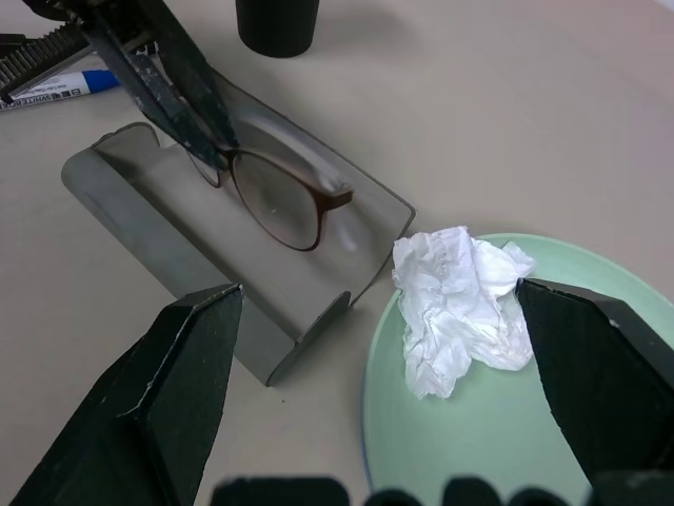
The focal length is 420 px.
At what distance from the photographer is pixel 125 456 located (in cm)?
5.5

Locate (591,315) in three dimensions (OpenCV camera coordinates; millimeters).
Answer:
(44, 11, 69)

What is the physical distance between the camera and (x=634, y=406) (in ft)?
0.199

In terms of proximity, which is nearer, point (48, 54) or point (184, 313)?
point (184, 313)

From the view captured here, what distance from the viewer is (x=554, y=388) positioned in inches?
3.12

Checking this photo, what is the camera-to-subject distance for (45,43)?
0.472 feet

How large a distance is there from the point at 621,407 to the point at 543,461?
71mm

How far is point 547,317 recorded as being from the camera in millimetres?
82

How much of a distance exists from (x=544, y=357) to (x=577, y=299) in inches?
0.63

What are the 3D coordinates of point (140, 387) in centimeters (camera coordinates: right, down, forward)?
(-2.7, 1.9, 5.7)

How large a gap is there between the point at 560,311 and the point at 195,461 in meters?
0.070

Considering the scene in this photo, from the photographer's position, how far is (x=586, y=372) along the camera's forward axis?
0.071m

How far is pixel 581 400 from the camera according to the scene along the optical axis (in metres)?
0.071

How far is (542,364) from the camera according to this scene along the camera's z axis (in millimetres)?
84

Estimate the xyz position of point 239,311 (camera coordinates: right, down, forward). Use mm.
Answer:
(-21, 14, 96)

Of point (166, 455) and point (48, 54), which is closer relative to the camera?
point (166, 455)

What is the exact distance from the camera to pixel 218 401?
0.262 ft

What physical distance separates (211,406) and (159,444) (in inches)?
0.71

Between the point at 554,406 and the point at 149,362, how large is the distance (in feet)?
0.243

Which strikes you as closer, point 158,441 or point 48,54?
point 158,441
